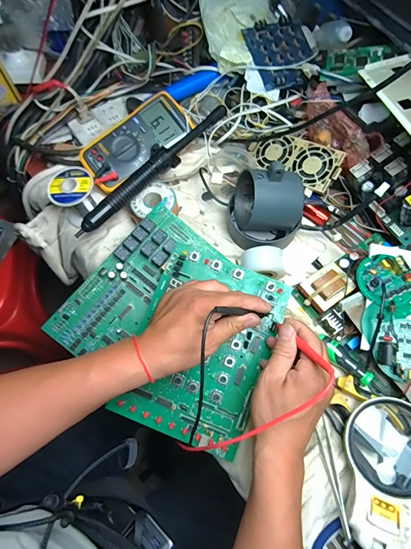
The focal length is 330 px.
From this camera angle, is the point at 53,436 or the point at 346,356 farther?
the point at 346,356

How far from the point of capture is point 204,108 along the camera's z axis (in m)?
0.579

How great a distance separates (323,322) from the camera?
17.28 inches

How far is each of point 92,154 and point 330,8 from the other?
0.465 meters

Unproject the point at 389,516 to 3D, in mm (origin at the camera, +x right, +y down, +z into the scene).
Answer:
(180, 236, 319)

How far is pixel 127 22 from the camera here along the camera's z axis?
0.624 m

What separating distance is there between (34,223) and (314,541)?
547mm

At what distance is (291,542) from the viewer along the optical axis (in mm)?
286

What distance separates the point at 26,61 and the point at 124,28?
0.196 metres

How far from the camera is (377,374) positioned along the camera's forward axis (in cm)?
41.5

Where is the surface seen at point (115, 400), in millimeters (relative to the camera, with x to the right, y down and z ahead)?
(-106, 148, 383)

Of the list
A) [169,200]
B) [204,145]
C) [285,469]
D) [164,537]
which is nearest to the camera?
[285,469]

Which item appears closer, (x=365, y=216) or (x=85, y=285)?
(x=85, y=285)

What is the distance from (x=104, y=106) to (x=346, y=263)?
49.5 centimetres

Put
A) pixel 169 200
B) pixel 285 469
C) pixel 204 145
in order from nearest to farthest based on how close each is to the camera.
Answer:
1. pixel 285 469
2. pixel 169 200
3. pixel 204 145

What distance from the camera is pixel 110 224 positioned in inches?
19.40

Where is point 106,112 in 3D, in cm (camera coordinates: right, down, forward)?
(-17.9, -29.1, 58.8)

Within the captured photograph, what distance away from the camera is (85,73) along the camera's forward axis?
58.5cm

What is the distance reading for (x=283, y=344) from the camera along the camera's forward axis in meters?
0.343

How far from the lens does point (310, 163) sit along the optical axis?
48.2 centimetres

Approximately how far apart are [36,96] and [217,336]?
20.32 inches

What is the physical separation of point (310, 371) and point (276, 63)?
489mm

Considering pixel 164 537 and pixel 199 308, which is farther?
pixel 164 537
